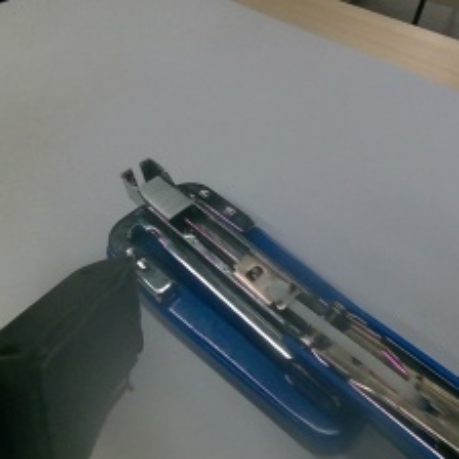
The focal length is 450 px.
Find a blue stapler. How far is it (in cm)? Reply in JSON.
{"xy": [330, 373], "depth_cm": 13.4}
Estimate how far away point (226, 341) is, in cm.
16.4
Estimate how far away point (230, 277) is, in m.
0.16
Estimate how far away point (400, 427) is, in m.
0.12
